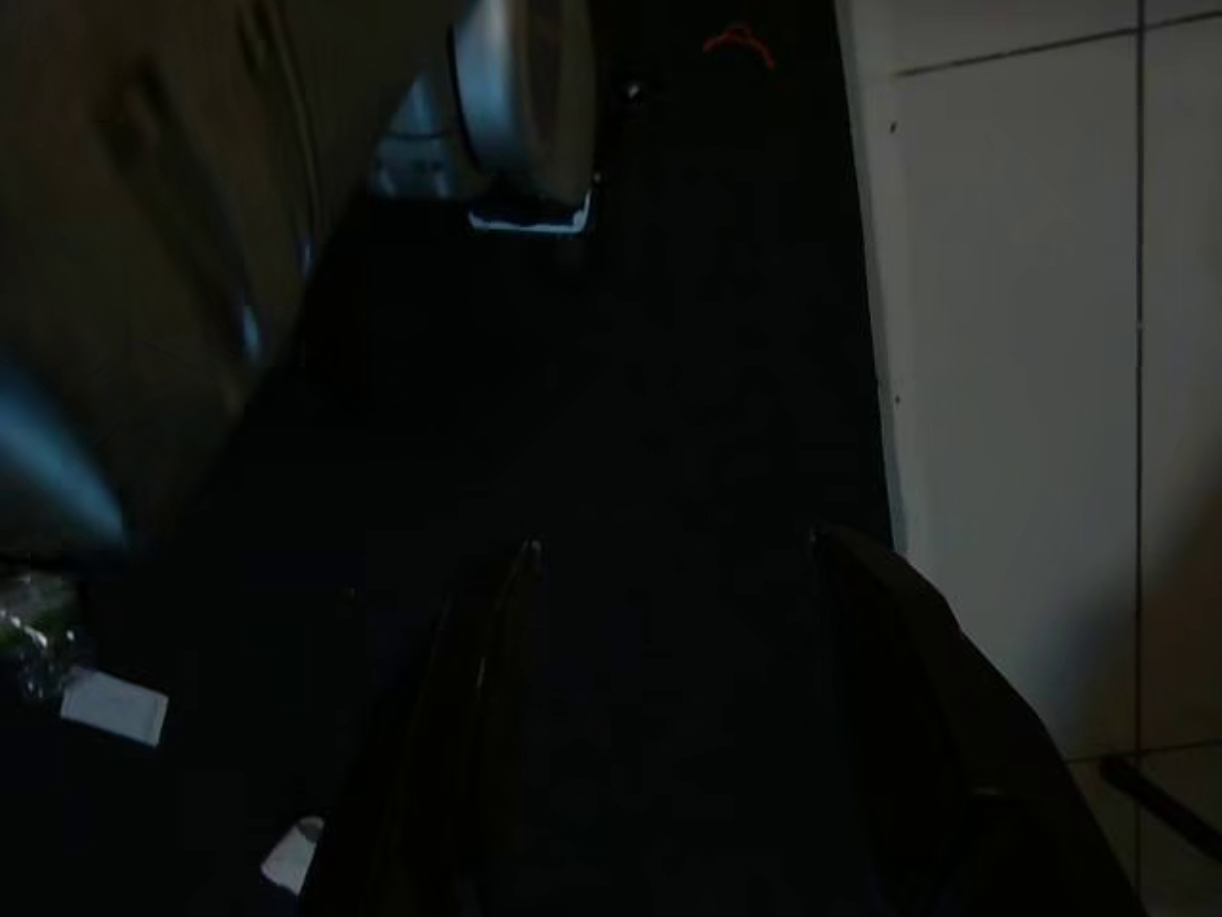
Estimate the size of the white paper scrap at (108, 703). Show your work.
Actual size ≈ 8.6 cm
Opposite edges: (65, 690), (163, 720)
Size in pixels = √((163 − 65)² + (720 − 690)²) = 102 px
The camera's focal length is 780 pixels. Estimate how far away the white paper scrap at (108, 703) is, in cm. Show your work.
Depth = focal length × actual size ÷ size in pixels = 780 × 8.6 ÷ 102 = 65.8 cm
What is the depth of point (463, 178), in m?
0.236
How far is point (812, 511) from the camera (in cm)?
61.9
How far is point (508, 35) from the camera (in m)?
0.218
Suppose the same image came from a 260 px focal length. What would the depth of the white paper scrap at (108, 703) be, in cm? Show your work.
Depth = focal length × actual size ÷ size in pixels = 260 × 8.6 ÷ 102 = 21.9 cm
